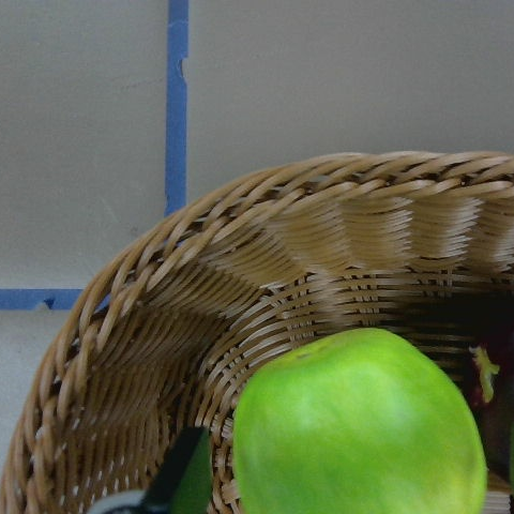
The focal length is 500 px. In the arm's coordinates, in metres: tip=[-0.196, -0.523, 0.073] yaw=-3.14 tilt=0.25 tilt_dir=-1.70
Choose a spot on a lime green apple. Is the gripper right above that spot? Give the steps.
Lime green apple: at (357, 428)
Going straight down, the gripper lands at: (357, 437)
Gap right in the image ~ -0.002 m
Gap up in the image ~ 0.005 m
Image right, in the arm's axes = (cos(yaw), sin(yaw)) = (cos(-3.14), sin(-3.14)) = (-1.000, -0.002)
Image up, in the arm's axes = (-sin(yaw), cos(yaw)) = (0.002, -1.000)
Move = gap right * image right + gap up * image up = -0.002 * (-1.000, -0.002) + 0.005 * (0.002, -1.000) = (0.002, -0.005) m
New position = tip + move = (-0.196, -0.523) + (0.002, -0.005) = (-0.194, -0.528) m
Length of the move = sqrt(0.002**2 + (-0.005)**2) = 0.005 m
Lined up (within 0.02 m)? 0.005 < 0.02, so yes
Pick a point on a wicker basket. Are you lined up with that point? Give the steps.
Wicker basket: at (404, 213)
Going straight down, the gripper lands at: (357, 437)
Gap right in the image ~ 0.019 m
Gap up in the image ~ 0.075 m
Image right, in the arm's axes = (cos(yaw), sin(yaw)) = (cos(-3.14), sin(-3.14)) = (-1.000, -0.002)
Image up, in the arm's axes = (-sin(yaw), cos(yaw)) = (0.002, -1.000)
Move = gap right * image right + gap up * image up = 0.019 * (-1.000, -0.002) + 0.075 * (0.002, -1.000) = (-0.019, -0.075) m
New position = tip + move = (-0.196, -0.523) + (-0.019, -0.075) = (-0.215, -0.598) m
Length of the move = sqrt((-0.019)**2 + (-0.075)**2) = 0.077 m
Lined up (within 0.02 m)? 0.077 >= 0.02, so no
